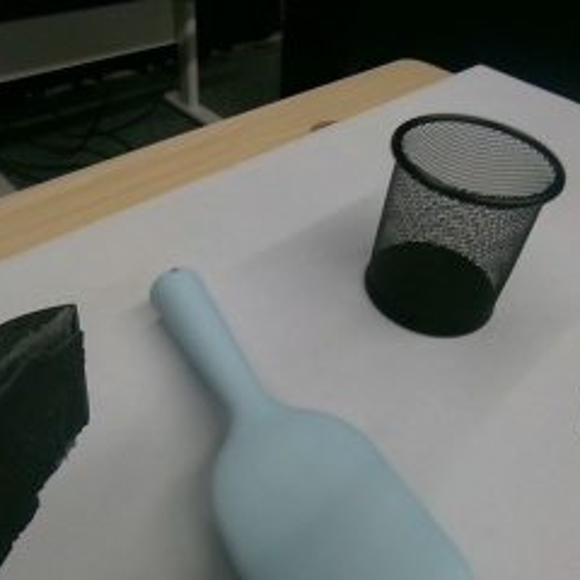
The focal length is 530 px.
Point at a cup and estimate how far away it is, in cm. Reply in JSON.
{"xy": [477, 177], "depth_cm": 31.5}
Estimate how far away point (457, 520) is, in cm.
23.4
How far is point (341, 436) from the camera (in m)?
0.217
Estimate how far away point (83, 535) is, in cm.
21.5
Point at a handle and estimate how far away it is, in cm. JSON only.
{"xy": [192, 317], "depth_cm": 27.0}
